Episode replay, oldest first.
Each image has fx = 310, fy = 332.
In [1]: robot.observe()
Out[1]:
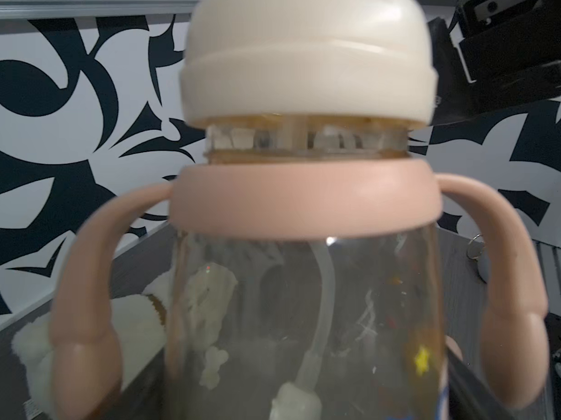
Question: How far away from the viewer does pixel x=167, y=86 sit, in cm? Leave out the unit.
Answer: 63.1

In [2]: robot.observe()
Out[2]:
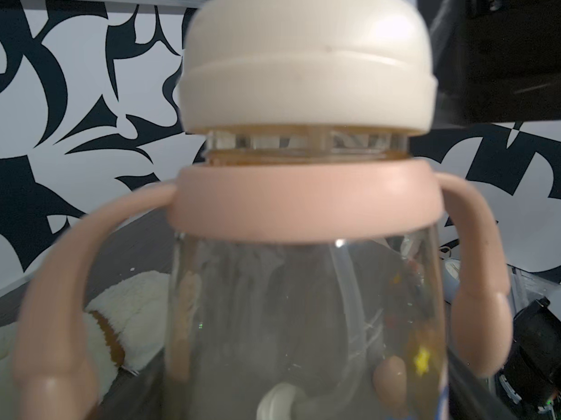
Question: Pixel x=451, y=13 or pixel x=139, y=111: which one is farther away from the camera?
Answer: pixel x=139, y=111

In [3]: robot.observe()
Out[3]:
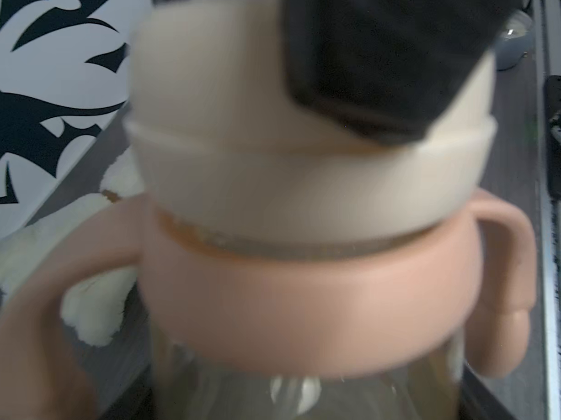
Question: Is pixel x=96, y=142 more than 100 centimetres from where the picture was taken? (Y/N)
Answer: N

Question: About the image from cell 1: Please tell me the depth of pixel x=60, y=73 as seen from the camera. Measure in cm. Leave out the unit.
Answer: 47.5

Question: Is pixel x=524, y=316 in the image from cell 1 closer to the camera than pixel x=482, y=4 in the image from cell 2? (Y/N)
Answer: Y

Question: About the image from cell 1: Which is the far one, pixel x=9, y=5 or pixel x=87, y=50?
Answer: pixel x=87, y=50

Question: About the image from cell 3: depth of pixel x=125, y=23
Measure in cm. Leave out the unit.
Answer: 61.2

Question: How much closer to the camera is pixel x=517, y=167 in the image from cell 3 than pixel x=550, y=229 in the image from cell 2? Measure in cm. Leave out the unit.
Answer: 26.4

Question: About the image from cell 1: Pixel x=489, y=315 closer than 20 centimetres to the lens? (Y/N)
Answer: Y

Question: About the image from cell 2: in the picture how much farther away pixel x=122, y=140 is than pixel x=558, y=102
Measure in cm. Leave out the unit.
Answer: 50.5

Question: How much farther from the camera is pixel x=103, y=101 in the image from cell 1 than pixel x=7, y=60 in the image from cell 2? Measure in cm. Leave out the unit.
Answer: 11.1

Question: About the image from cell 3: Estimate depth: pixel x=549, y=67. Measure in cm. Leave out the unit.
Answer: 43.6

